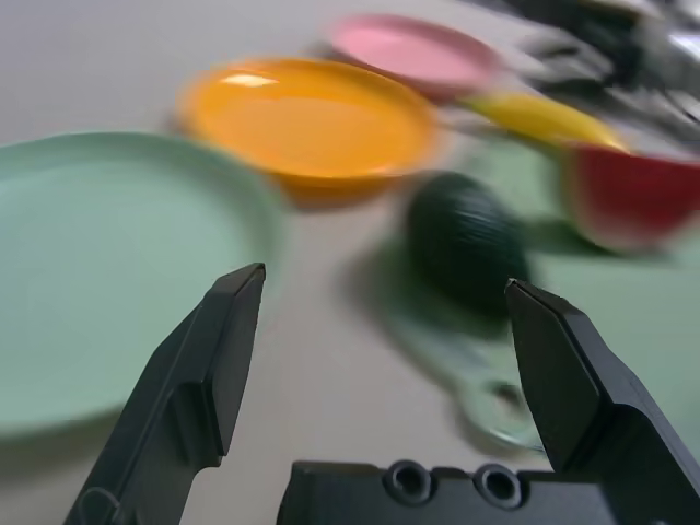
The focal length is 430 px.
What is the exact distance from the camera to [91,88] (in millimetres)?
384

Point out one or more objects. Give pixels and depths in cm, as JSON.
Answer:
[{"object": "avocado", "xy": [464, 241], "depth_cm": 20.7}]

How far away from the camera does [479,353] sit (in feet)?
0.717

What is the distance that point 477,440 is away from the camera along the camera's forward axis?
0.626 feet

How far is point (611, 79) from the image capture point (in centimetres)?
47.6

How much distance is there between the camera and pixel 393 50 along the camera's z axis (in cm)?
48.7

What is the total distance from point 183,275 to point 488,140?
0.273m

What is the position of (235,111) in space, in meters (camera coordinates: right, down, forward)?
(-0.096, -0.129, 0.360)

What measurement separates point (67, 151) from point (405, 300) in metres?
0.237

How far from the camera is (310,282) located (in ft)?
0.805

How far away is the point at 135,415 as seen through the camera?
72 millimetres

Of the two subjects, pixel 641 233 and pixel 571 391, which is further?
pixel 641 233

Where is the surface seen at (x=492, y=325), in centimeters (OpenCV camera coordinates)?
(7.6, 3.2, 22.9)

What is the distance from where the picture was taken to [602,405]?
79 millimetres

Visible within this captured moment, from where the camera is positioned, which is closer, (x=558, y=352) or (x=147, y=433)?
(x=147, y=433)

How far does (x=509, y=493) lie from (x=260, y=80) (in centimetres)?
40.2

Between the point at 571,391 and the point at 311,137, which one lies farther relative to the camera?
the point at 311,137

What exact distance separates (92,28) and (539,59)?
525 millimetres
